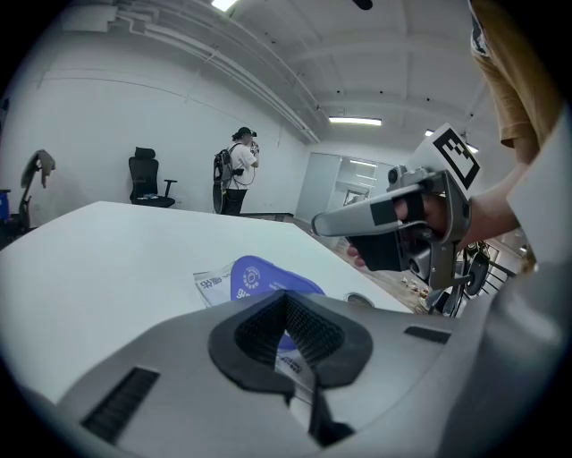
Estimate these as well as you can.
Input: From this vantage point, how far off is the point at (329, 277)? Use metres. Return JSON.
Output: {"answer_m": 0.28}
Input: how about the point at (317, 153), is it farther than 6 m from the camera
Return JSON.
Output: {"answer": false}
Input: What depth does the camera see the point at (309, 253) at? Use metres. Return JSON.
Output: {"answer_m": 0.39}
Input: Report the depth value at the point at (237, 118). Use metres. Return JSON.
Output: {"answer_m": 2.16}
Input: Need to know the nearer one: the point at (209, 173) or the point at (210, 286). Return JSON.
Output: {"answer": "point at (210, 286)"}
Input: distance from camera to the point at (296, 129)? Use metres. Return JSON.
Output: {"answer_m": 3.54}
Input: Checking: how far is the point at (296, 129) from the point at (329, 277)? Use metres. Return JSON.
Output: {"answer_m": 4.45}
